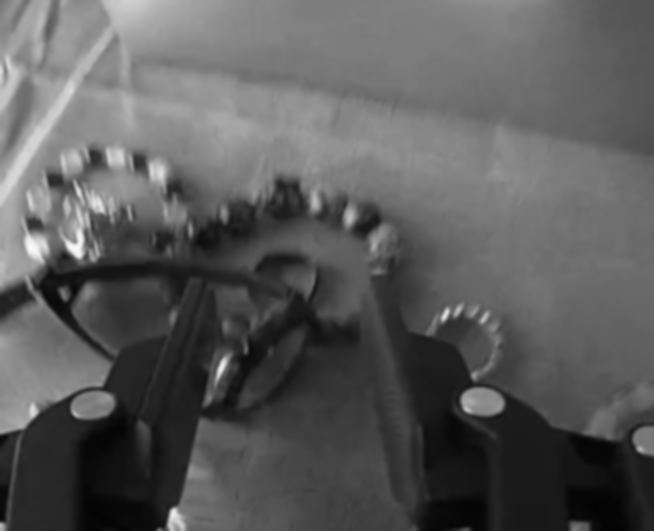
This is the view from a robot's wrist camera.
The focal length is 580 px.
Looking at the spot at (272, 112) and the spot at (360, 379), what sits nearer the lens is the spot at (360, 379).
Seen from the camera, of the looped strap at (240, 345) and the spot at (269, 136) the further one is the spot at (269, 136).
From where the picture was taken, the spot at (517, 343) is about 157 mm away.
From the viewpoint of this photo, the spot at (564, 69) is 157 mm away.
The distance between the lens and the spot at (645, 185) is 173 mm.
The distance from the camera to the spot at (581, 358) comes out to 153 mm.
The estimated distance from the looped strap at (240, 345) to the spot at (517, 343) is 77 mm.
